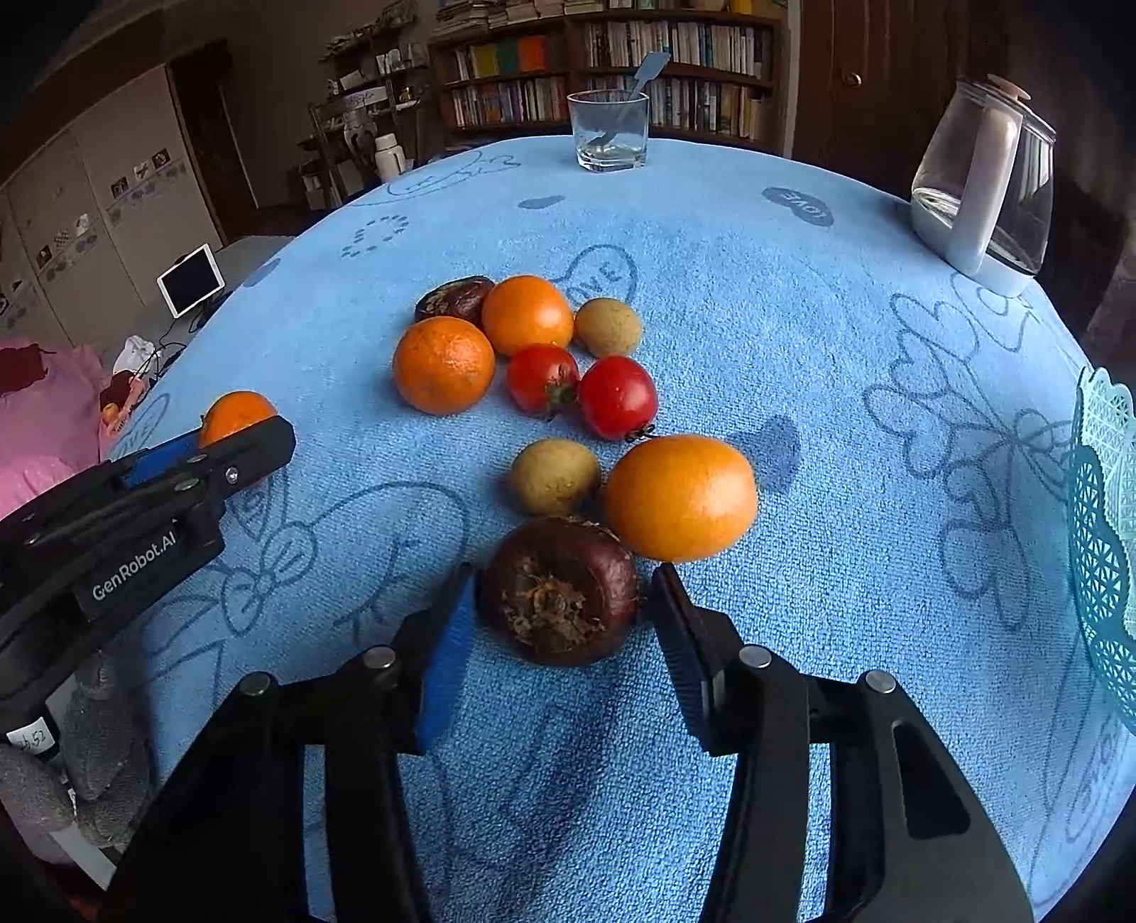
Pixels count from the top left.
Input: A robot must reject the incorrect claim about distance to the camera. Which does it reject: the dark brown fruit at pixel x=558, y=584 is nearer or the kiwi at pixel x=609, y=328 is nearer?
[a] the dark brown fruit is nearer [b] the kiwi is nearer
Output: b
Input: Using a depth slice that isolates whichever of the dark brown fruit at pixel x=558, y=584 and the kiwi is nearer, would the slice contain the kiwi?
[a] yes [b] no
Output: b
